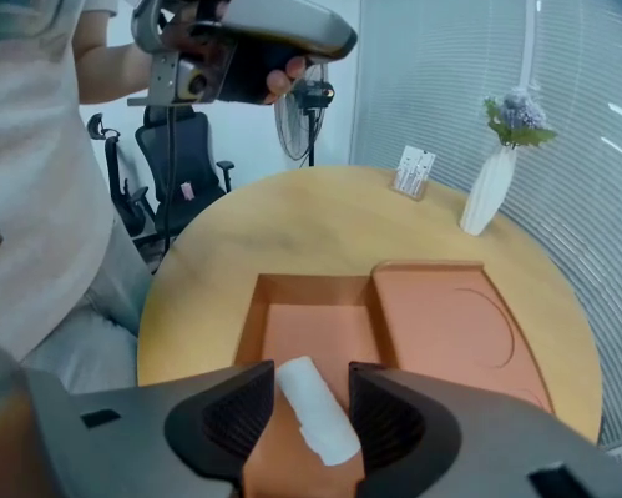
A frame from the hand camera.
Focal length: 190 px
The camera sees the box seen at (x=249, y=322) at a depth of 0.152 m.
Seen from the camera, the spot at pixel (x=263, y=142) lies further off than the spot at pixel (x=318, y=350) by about 1.240 m.
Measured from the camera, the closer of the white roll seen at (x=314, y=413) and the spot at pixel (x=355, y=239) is the white roll seen at (x=314, y=413).
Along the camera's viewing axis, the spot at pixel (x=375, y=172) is 0.683 m out.
